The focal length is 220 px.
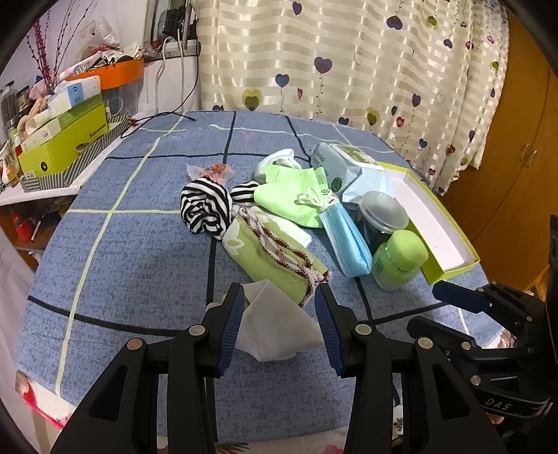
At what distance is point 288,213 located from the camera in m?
0.251

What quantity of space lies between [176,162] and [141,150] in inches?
4.47

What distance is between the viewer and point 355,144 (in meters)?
0.559

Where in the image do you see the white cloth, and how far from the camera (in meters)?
(276,328), 0.143 meters

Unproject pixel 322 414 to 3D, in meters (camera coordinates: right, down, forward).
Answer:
(0.037, 0.150, 0.130)

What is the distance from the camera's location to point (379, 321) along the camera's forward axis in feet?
0.668

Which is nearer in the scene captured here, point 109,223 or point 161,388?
point 161,388

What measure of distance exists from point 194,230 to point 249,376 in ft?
0.543

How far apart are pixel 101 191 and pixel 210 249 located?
0.239 m

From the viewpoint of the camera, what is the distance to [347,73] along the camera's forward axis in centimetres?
55.6

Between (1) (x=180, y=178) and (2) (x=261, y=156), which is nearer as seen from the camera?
(1) (x=180, y=178)

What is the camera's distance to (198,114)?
53.7 cm

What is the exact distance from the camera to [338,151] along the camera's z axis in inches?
12.94

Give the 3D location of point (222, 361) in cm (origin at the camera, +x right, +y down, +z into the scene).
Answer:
(-2.0, 4.7, 6.8)

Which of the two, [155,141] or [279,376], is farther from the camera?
[155,141]

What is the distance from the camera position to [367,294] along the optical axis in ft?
0.742

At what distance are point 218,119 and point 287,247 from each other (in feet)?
1.591

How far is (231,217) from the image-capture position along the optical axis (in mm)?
230
